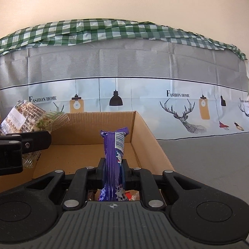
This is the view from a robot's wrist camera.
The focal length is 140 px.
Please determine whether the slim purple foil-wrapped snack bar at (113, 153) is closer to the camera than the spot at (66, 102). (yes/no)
Yes
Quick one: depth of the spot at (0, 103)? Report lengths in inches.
Depth: 18.3 in.
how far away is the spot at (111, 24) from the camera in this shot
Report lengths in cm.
Depth: 51.8 cm.
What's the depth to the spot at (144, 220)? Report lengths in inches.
Roughly 1.8 in.
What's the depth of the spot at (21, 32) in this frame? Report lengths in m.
Its depth is about 0.428 m.
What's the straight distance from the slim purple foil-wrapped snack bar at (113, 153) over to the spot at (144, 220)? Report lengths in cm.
About 9.1 cm.
